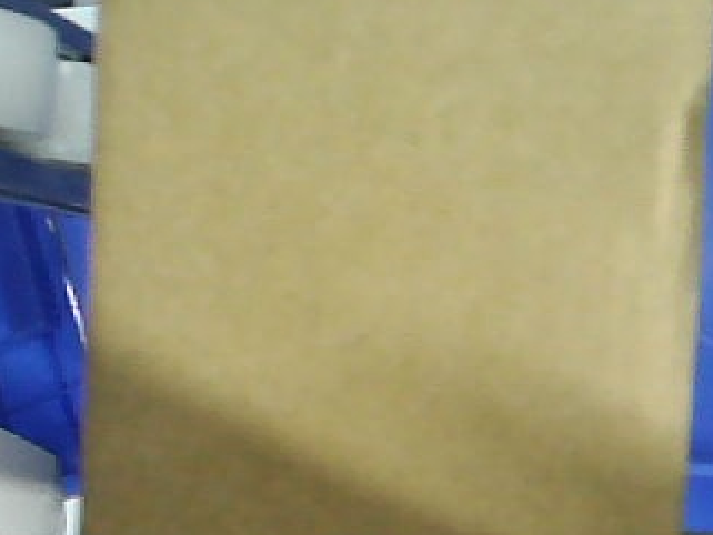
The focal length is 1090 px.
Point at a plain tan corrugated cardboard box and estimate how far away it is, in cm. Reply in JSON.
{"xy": [385, 351], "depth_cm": 8.5}
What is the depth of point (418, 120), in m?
0.084
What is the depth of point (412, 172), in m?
0.084
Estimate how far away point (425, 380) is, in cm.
8.5
